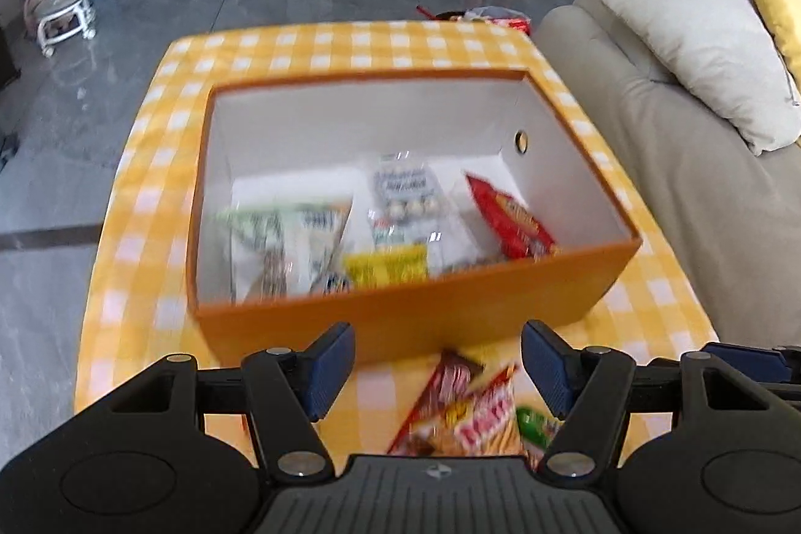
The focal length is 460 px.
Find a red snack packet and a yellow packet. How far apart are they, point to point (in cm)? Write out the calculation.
Red snack packet: at (512, 220), depth ≈ 38.2 cm
Yellow packet: at (386, 266), depth ≈ 35.1 cm
Gap across the image ≈ 10.8 cm
Depth gap = 38.2 − 35.1 = 3.1 cm
Distance = √(gap across the image² + depth gap²) = √(10.8² + 3.1²) = 11.2 cm
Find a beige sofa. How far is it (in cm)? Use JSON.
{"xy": [742, 229], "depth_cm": 53.3}
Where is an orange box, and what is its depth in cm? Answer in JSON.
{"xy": [411, 309], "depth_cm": 27.0}
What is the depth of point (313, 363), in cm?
10.6
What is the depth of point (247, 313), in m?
0.23
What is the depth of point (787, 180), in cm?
57.8
